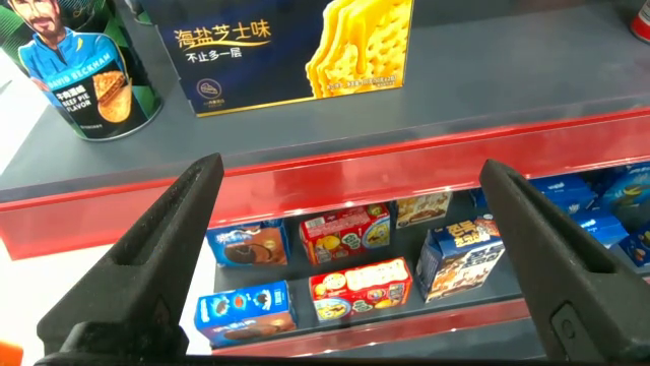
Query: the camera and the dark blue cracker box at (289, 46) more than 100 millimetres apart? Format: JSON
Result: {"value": true}
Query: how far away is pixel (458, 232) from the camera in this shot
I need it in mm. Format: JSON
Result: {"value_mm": 392}
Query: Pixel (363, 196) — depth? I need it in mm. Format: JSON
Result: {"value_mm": 203}
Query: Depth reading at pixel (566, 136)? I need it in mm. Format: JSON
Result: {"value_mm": 199}
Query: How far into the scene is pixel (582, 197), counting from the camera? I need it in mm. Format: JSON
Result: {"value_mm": 439}
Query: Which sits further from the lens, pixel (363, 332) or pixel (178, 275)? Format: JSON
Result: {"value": "pixel (363, 332)"}
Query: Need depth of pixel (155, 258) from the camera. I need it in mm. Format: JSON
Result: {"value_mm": 79}
